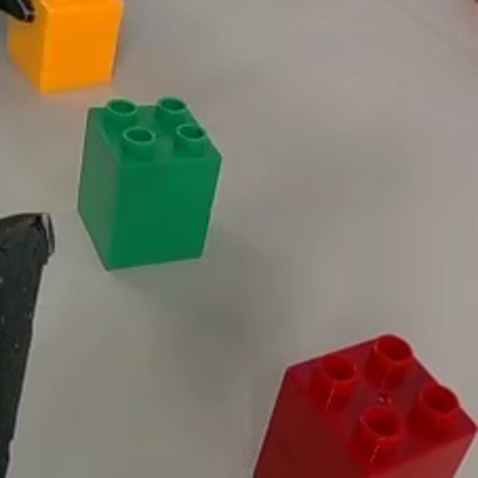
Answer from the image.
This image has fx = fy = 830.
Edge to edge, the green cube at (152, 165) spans 4.3 centimeters.
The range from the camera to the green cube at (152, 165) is 23.5 centimeters.
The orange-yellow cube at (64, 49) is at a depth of 31.6 centimeters.
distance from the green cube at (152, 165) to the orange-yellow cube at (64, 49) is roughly 10.5 centimeters
